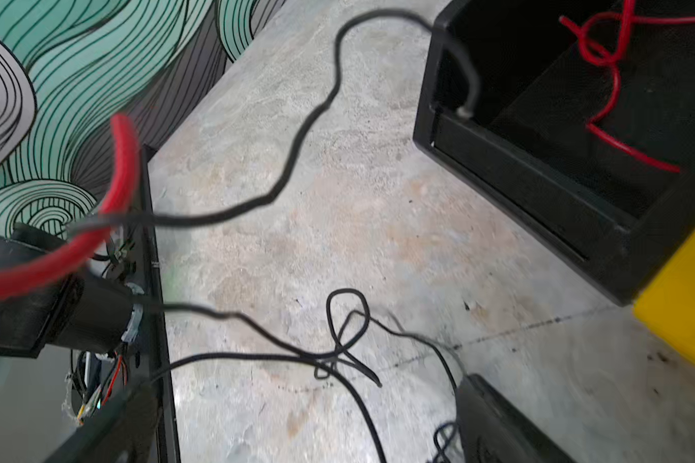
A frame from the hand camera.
**Say the black bin @ (612,211) is blown leftward. Does it drift toward the edge or the middle of the image?**
The middle

**Should the operator aim the camera further right or left to push the black bin @ (612,211) out of the frame sooner?**
Left

